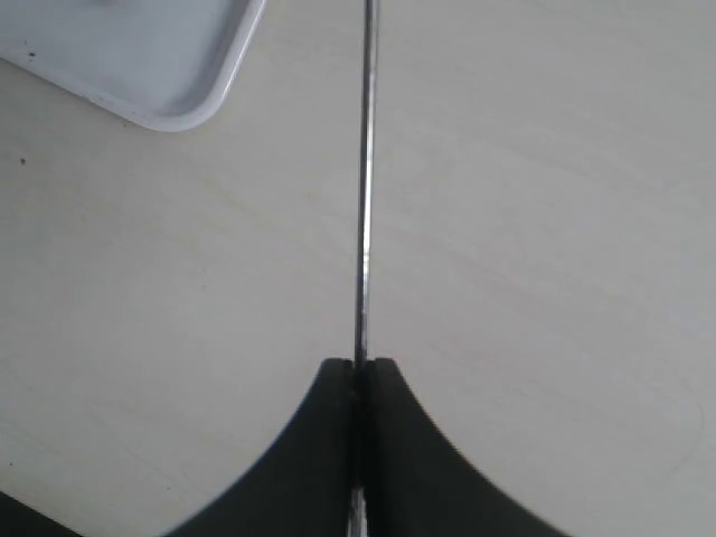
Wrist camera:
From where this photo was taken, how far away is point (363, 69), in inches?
9.8 inches
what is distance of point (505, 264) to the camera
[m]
0.244 metres
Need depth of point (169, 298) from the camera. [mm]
270 millimetres
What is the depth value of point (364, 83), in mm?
248 millimetres
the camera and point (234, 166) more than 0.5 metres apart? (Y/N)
N
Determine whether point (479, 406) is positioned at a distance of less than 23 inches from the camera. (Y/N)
Y
